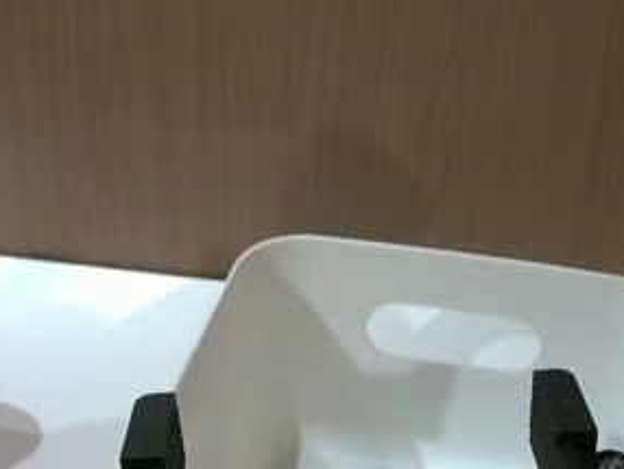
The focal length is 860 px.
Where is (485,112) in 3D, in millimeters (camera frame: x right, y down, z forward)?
(97, -68, 473)

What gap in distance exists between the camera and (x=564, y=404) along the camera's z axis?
15.4cm

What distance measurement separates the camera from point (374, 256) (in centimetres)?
38.8

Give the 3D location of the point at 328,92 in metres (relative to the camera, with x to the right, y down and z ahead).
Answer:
(0.009, -0.080, 0.480)

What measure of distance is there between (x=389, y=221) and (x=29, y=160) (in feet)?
0.74

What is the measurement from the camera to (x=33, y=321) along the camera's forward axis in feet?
1.71

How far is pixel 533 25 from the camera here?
0.44 metres

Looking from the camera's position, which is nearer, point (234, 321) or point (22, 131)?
point (234, 321)

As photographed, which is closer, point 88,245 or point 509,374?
point 509,374

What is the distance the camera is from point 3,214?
559 mm

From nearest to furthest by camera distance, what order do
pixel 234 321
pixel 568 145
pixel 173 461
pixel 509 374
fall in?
pixel 173 461 < pixel 234 321 < pixel 509 374 < pixel 568 145

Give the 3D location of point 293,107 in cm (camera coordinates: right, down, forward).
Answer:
(-1.0, -7.3, 48.9)

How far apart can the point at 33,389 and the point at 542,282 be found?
0.894ft

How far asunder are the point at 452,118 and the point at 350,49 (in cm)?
7.0

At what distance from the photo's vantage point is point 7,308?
0.53 meters

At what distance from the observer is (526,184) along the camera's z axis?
1.626ft

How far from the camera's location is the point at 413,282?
0.39 metres

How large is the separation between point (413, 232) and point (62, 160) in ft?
0.72

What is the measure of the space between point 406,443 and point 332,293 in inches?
3.47

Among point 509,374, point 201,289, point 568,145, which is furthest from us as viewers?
point 201,289

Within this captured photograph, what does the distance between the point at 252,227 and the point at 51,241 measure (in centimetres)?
13.4

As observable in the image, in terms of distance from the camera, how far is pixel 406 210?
517mm

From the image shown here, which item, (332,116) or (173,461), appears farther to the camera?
(332,116)
